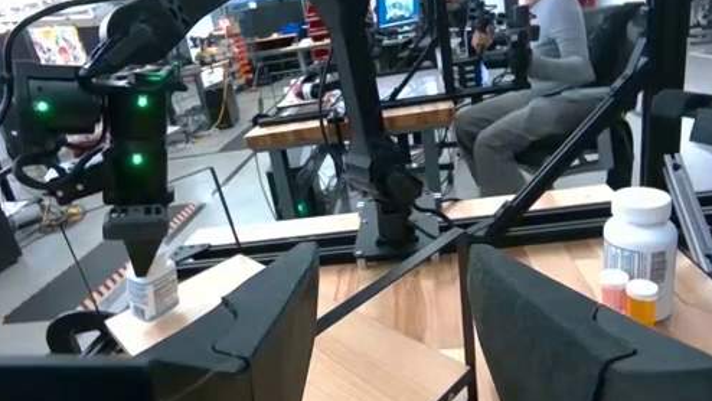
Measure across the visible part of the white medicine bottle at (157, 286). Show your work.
Real span ≈ 5.7 cm
Endpoints: (126, 290), (177, 284)
Apparent span = √((177 - 126)² + (290 - 284)²) = 51 px
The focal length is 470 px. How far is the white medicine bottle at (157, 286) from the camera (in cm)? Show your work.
Distance = focal length · real span / apparent span = 470 · 5.7 / 51 = 52.5 cm
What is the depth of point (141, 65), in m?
0.451
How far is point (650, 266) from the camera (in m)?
0.449
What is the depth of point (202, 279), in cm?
63.6
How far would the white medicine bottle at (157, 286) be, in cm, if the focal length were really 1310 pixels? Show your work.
Distance = focal length · real span / apparent span = 1310 · 5.7 / 51 = 146.4 cm
